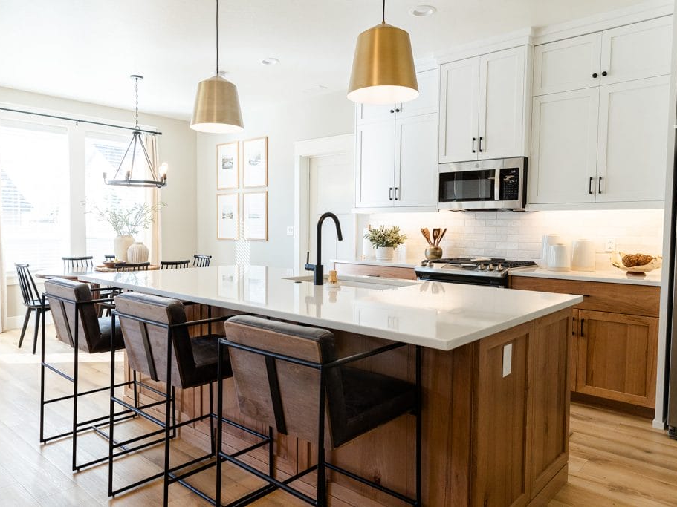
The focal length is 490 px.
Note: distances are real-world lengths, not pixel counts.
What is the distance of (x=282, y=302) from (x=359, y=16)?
250cm

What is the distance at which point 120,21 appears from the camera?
11.9 feet

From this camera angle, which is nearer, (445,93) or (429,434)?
(429,434)

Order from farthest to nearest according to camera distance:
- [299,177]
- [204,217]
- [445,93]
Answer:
1. [204,217]
2. [299,177]
3. [445,93]

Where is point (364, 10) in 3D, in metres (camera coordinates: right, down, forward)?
(0.18, -1.73, 3.50)

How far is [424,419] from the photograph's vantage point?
1802 mm

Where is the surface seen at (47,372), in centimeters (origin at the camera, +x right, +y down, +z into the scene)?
(-250, 102, 412)

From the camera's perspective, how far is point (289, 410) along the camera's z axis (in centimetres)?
158

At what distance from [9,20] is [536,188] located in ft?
14.0

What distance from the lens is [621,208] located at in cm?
355

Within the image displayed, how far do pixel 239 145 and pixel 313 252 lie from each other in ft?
6.40

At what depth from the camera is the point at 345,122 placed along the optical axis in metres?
5.42

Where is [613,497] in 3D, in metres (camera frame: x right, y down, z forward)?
(1.28, 1.14, 2.34)

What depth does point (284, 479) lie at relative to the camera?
2.33m

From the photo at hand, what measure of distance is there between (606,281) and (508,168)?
1157 millimetres

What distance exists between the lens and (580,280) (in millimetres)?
3464

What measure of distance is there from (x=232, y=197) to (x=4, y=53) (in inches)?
121

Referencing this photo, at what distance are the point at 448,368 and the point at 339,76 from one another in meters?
3.95

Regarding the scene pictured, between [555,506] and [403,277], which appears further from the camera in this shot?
[403,277]

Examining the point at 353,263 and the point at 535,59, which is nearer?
the point at 535,59

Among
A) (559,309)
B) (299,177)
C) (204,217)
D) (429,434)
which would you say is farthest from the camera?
(204,217)

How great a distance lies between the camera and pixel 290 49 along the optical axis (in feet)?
14.0

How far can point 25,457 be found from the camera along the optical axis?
2577mm
